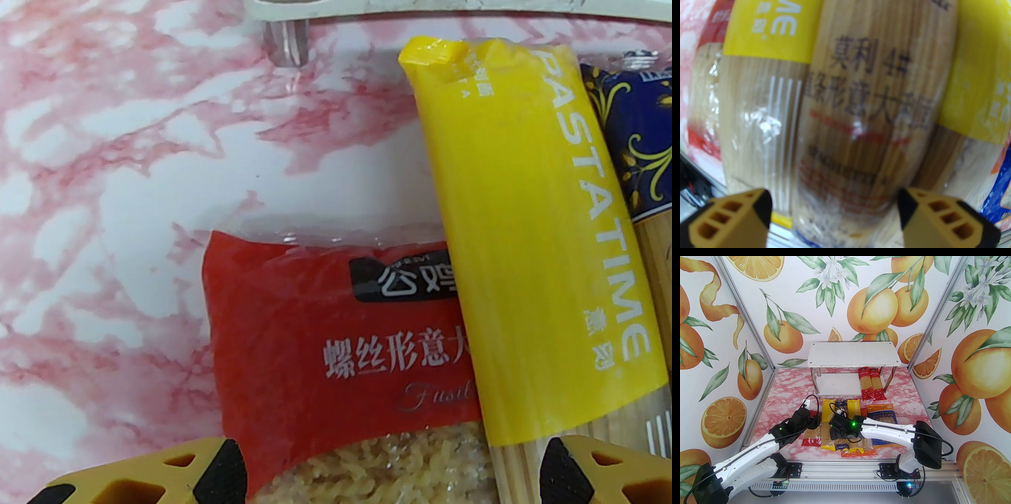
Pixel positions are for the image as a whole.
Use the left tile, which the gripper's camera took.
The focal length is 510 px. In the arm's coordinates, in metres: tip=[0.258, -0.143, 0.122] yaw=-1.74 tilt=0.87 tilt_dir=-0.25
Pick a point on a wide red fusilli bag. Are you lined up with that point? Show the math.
Wide red fusilli bag: at (316, 353)
Going straight down, the gripper lands at: (344, 435)
Error right in the image ~ -0.009 m
Error up in the image ~ 0.028 m
Image right, in the arm's axes = (cos(yaw), sin(yaw)) = (cos(-1.74), sin(-1.74)) = (-0.168, -0.986)
Image up, in the arm's axes = (-sin(yaw), cos(yaw)) = (0.986, -0.168)
Move = error right * image right + error up * image up = -0.009 * (-0.168, -0.986) + 0.028 * (0.986, -0.168) = (0.029, 0.004) m
New position = tip + move = (0.258, -0.143) + (0.029, 0.004) = (0.287, -0.139) m
Length of the move = sqrt(0.029**2 + 0.004**2) = 0.029 m
Lined up (within 0.02 m)? 0.029 >= 0.02, so no
